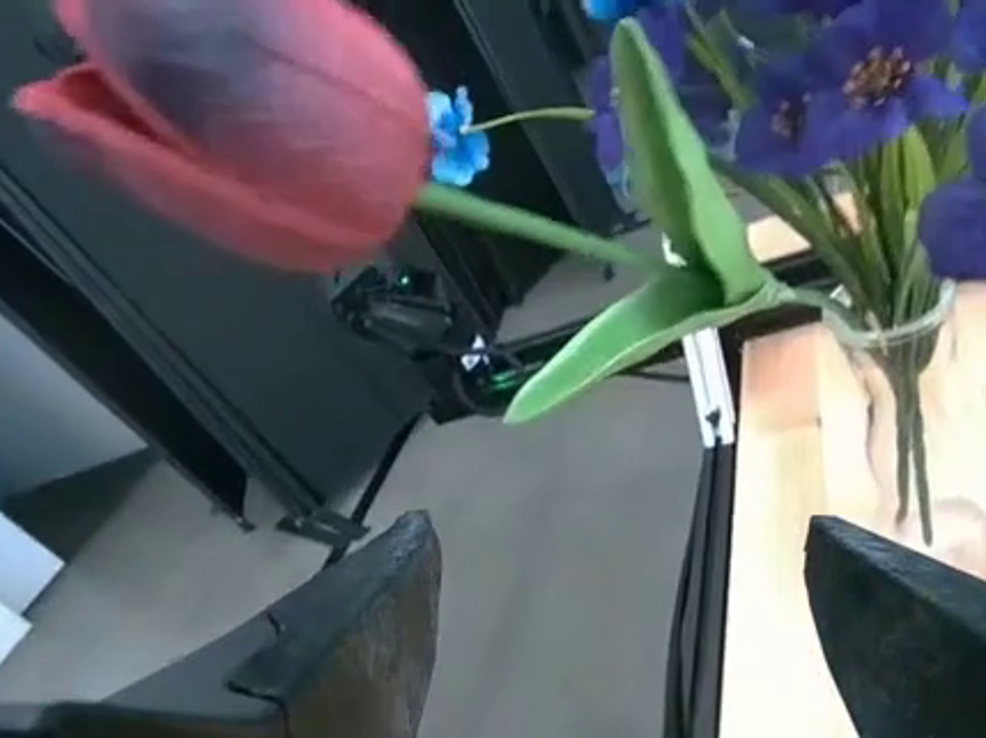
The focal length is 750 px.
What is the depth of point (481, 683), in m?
1.523
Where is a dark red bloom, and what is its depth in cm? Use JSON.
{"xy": [237, 104], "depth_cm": 10.2}
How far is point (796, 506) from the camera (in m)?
0.409
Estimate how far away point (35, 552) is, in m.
2.953
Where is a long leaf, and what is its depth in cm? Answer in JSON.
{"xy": [672, 309], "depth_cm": 19.0}
